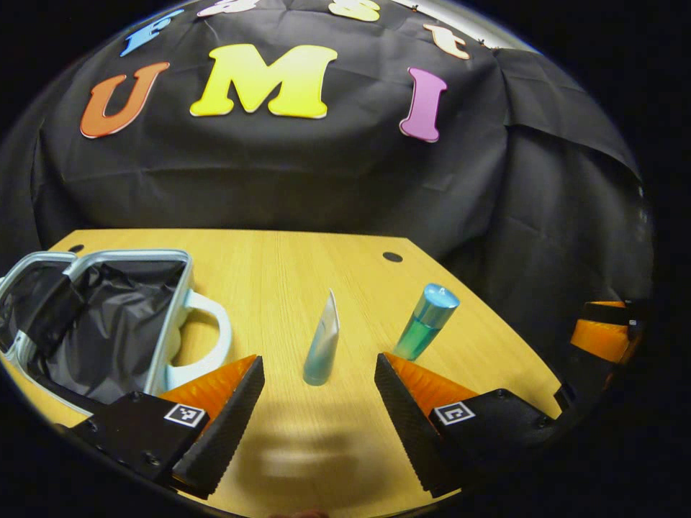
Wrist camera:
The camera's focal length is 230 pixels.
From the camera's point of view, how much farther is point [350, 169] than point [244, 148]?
0.115 m.
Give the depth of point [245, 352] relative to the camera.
0.237 m.
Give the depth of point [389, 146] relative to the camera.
0.563 m.
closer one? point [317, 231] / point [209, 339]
Point [209, 339].
